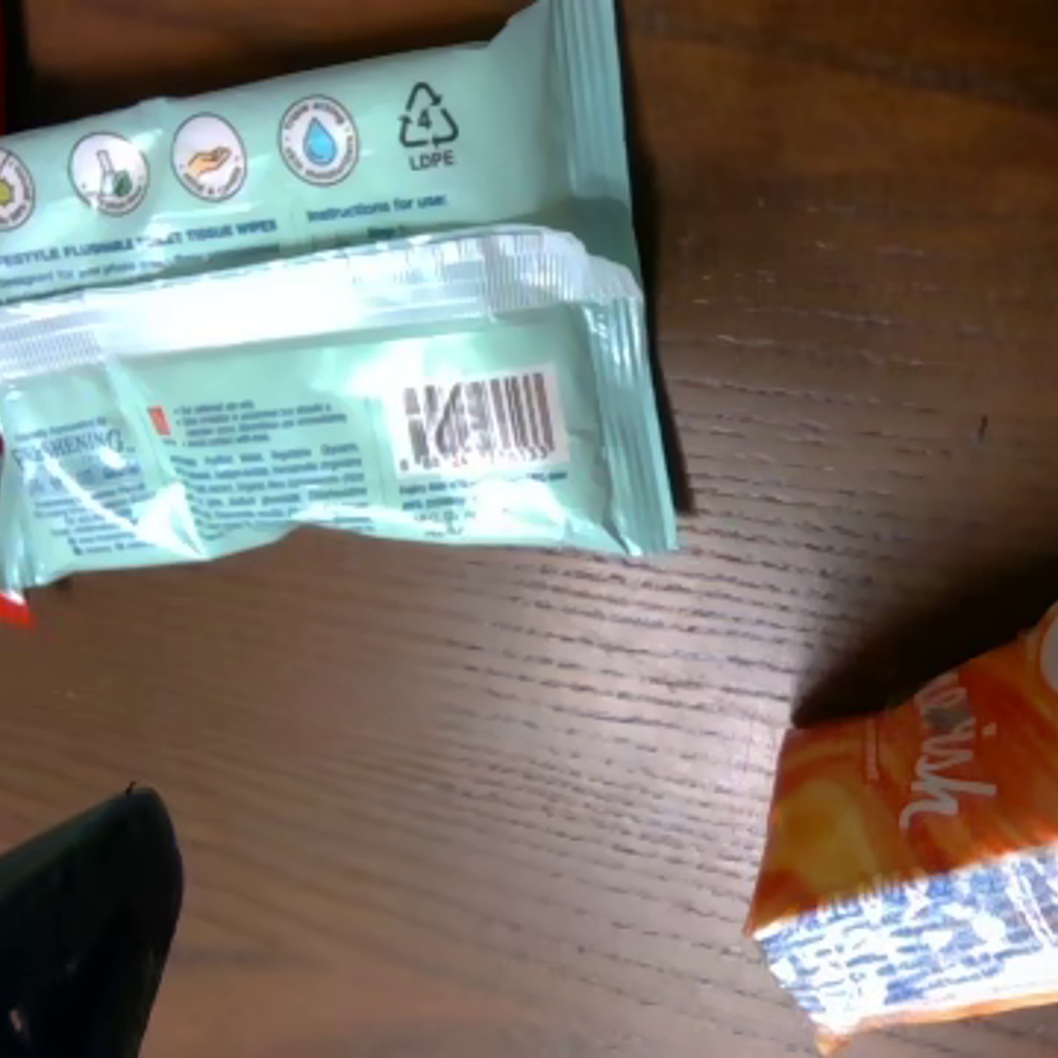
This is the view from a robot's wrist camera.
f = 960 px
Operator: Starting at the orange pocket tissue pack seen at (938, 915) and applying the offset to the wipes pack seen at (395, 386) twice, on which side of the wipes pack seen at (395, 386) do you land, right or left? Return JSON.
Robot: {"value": "left"}
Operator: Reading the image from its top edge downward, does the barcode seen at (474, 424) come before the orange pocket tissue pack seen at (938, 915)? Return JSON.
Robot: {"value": "yes"}
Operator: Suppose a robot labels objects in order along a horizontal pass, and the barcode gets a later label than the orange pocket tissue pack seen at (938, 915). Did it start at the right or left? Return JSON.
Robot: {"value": "right"}
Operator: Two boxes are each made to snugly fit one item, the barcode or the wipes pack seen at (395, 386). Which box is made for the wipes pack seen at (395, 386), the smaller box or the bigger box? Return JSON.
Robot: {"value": "the bigger box"}
